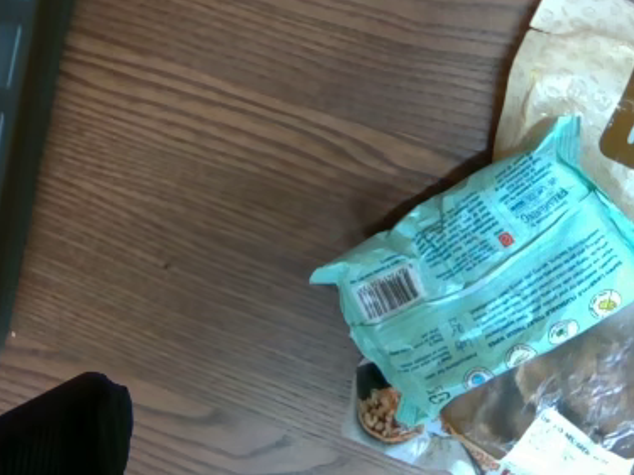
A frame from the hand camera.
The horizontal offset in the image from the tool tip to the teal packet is 5 cm to the right.
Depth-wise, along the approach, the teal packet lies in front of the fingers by 11 cm.
